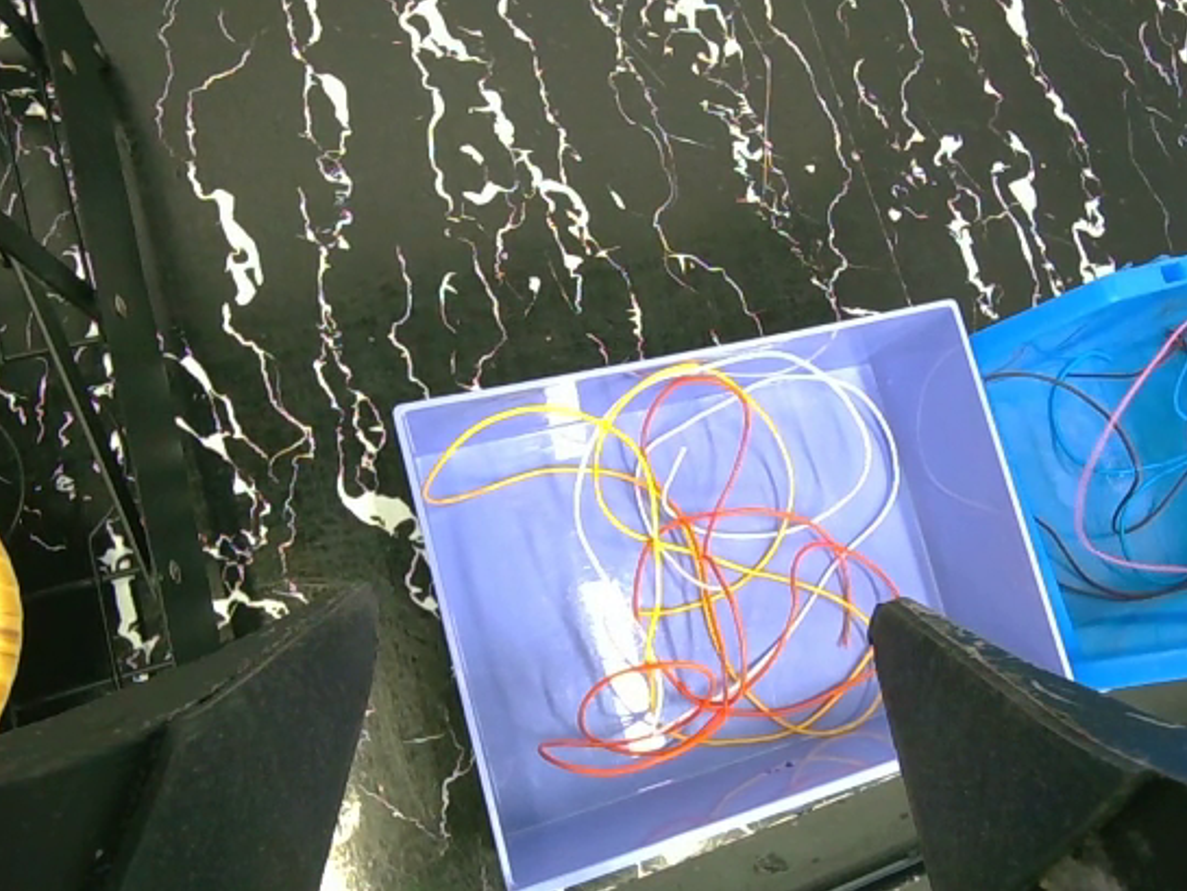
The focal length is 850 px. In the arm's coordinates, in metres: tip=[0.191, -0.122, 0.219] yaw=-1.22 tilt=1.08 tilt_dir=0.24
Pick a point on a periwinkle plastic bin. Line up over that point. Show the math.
Periwinkle plastic bin: pixel (539, 624)
Spot straight below the gripper: (527, 651)
Gap right in the picture ~ 0.004 m
Gap up in the picture ~ 0.011 m
Picture right, in the arm's axes = (cos(yaw), sin(yaw)) = (cos(-1.22), sin(-1.22)) = (0.344, -0.939)
Picture up, in the arm's axes = (-sin(yaw), cos(yaw)) = (0.939, 0.344)
Move = gap right * picture right + gap up * picture up = 0.004 * (0.344, -0.939) + 0.011 * (0.939, 0.344) = (0.012, 0.000) m
Goal = tip + move = (0.191, -0.122) + (0.012, 0.000) = (0.203, -0.122) m
Length of the move = sqrt(0.012**2 + 0.000**2) = 0.012 m
Lined up already (within 0.02 m)? 0.012 < 0.02, so yes
